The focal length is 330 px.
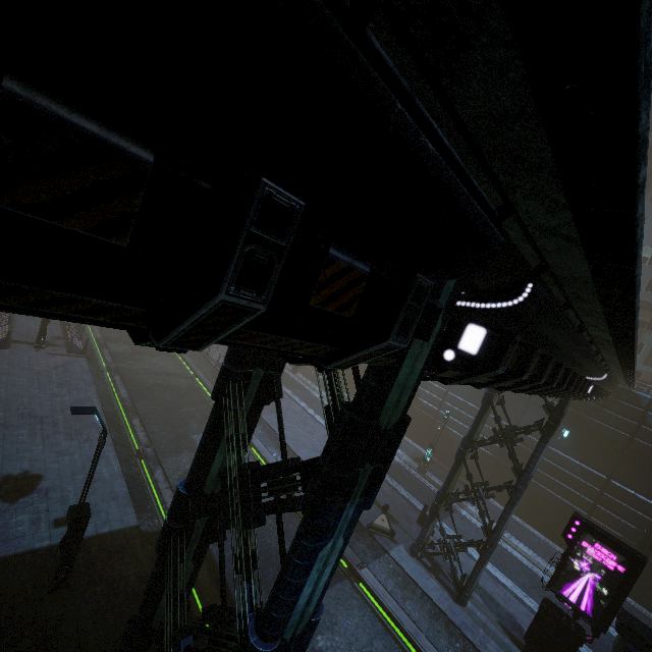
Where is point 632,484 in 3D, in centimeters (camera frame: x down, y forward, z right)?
(1019, 2097, 1969)

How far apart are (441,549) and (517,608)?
476cm

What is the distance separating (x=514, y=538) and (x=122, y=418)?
26058 millimetres

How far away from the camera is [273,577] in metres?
13.5

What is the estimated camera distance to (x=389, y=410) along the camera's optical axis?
12.1 ft

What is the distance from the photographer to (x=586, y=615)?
1229 centimetres

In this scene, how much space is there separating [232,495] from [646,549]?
2655cm

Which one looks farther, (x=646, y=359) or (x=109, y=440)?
(x=646, y=359)

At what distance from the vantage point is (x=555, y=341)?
5641mm

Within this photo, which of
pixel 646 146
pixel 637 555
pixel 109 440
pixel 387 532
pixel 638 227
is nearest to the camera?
pixel 646 146

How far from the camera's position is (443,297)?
3.66 m

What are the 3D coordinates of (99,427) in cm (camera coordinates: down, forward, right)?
(509, 1638, -1139)

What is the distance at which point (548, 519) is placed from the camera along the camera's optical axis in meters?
23.5

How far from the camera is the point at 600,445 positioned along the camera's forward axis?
2231cm

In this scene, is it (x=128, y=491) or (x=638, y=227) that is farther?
(x=128, y=491)

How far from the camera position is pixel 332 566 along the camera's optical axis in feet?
13.8

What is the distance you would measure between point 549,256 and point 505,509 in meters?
14.2

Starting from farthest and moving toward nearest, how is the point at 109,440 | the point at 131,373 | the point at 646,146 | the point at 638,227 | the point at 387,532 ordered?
the point at 131,373 → the point at 387,532 → the point at 109,440 → the point at 638,227 → the point at 646,146

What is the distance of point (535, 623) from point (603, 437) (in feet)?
47.9

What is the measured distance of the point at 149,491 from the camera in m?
14.9

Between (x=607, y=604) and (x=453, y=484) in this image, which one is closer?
(x=607, y=604)

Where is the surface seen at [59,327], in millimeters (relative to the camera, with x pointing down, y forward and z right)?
(119, 25422, -20774)

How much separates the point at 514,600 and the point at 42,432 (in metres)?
23.7
